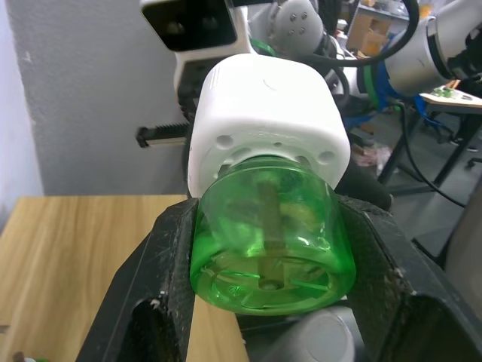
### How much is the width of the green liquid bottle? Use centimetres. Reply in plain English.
That'd be about 4.0 cm.

